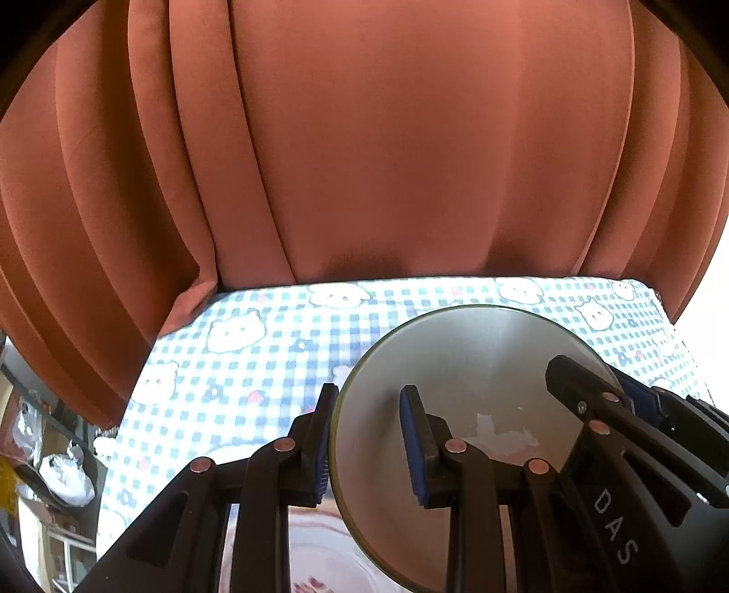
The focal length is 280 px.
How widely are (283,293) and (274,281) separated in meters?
0.029

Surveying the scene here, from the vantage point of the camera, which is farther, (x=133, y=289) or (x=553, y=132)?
(x=133, y=289)

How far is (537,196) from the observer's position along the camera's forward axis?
0.377 meters

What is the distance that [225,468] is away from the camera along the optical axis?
0.068 metres

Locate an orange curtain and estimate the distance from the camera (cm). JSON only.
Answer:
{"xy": [410, 137], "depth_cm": 31.6}

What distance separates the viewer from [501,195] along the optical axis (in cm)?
38.2

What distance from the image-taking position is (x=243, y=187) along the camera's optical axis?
327 mm

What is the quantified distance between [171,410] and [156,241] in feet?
1.020

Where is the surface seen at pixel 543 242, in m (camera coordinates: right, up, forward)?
(0.336, 0.146, 0.445)

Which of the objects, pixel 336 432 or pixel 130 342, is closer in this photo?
pixel 336 432

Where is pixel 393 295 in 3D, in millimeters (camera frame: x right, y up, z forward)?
(44, 39, 469)

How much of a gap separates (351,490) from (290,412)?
0.829 ft

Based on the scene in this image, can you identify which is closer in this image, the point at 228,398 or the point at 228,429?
the point at 228,429

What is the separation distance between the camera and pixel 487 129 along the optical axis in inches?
11.92

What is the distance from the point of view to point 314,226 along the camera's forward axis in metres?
0.407

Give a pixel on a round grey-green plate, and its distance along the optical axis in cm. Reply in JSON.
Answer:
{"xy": [479, 365], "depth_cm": 14.1}

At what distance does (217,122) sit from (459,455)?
39.5cm

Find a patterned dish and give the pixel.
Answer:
[319, 561]

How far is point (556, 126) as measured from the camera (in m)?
0.279

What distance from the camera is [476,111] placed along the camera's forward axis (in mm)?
284
